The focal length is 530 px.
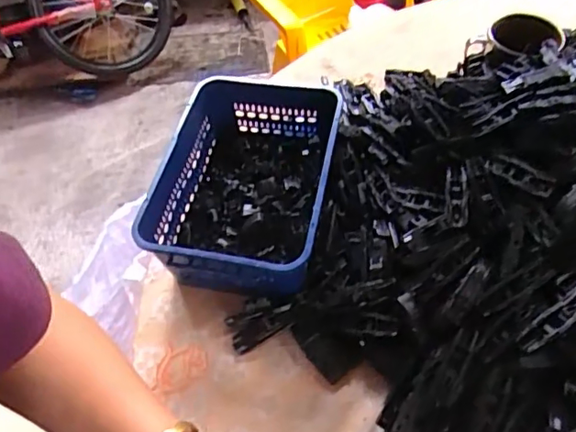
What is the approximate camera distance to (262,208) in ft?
1.90

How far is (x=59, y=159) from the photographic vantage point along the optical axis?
5.783 ft

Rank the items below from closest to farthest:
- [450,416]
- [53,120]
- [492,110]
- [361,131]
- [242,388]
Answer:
[450,416], [242,388], [492,110], [361,131], [53,120]

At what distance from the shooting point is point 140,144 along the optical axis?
181.8 centimetres

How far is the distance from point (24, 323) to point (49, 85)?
179.5cm

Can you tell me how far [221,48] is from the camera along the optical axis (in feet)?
7.43

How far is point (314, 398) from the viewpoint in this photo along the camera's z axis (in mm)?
512

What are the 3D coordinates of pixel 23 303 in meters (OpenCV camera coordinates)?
(-0.152, 0.050, 0.312)

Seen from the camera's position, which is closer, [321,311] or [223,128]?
[321,311]

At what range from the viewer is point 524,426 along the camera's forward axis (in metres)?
0.44

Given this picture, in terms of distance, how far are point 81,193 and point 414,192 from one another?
1344 millimetres

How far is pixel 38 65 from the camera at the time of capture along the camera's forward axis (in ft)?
6.09

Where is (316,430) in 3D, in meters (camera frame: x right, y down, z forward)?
(0.027, 0.200, 0.494)

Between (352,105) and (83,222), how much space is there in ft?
3.70

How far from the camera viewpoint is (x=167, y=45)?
2.21m

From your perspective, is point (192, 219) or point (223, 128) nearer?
point (192, 219)

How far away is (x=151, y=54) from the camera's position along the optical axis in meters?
2.09

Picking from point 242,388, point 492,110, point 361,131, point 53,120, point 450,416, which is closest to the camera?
point 450,416

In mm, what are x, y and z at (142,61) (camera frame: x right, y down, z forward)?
(-559, -594, 2073)

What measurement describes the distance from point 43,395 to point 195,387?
0.19m

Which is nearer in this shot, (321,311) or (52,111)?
(321,311)

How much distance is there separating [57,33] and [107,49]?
223 millimetres

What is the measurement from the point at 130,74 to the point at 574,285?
6.066 feet
